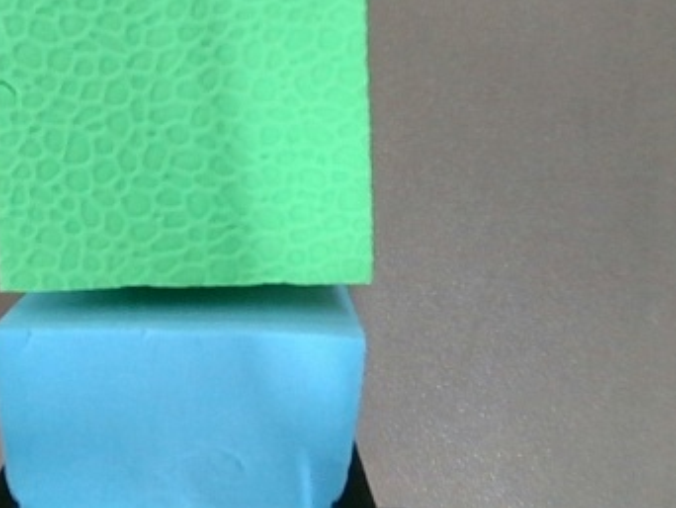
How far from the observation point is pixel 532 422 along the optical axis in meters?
0.195

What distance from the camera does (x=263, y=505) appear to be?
123 mm

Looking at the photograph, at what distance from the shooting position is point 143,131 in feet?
0.370

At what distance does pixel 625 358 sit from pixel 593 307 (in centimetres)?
1.5

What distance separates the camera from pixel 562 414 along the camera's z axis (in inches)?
7.69

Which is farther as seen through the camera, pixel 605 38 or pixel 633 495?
pixel 633 495

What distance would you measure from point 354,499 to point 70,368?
5.2 cm

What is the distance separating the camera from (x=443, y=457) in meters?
0.194

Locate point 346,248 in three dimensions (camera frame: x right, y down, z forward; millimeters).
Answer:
(1, -1, 120)

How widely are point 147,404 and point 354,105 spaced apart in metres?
0.056

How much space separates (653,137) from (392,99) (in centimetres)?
6.2

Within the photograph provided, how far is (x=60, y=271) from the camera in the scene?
11.5 centimetres

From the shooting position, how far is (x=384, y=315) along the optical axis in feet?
0.610

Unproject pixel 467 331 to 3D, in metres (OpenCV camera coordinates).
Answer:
(0.030, 0.018, 0.189)

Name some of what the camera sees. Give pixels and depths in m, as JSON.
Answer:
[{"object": "light blue block", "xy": [176, 475], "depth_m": 0.121}]

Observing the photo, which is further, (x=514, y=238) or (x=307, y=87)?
(x=514, y=238)

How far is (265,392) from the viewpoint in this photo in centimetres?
11.9

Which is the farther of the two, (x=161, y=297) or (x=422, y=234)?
(x=422, y=234)
